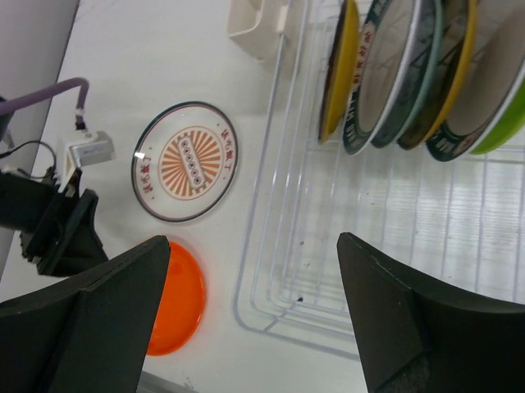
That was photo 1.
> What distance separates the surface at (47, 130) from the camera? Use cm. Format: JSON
{"answer_cm": 60.3}
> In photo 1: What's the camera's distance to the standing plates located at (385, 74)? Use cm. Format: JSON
{"answer_cm": 27.4}
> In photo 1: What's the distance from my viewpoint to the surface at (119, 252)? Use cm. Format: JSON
{"answer_cm": 48.8}
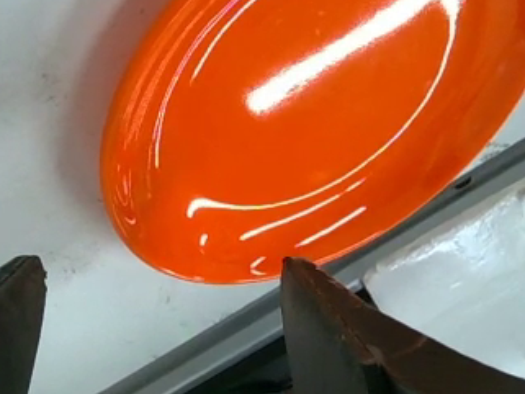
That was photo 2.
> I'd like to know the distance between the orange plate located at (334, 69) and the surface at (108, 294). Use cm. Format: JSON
{"answer_cm": 11.7}
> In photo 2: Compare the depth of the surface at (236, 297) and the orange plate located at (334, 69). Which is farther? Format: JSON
{"answer": "surface at (236, 297)"}
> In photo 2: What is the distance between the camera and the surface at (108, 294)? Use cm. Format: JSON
{"answer_cm": 23.8}
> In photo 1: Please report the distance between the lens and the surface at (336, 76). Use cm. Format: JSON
{"answer_cm": 27.9}
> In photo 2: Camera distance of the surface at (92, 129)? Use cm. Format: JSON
{"answer_cm": 17.7}
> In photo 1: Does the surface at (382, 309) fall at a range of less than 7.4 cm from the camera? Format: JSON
{"answer": false}
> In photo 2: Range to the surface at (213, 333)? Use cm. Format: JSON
{"answer_cm": 29.8}
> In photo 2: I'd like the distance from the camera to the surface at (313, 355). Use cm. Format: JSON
{"answer_cm": 11.1}
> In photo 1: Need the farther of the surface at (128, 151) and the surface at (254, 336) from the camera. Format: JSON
{"answer": "surface at (128, 151)"}
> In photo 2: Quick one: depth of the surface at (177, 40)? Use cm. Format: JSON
{"answer_cm": 15.3}
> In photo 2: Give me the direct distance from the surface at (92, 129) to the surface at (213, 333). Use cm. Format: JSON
{"answer_cm": 14.8}
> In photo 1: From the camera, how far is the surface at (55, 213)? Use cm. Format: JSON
{"answer_cm": 32.9}
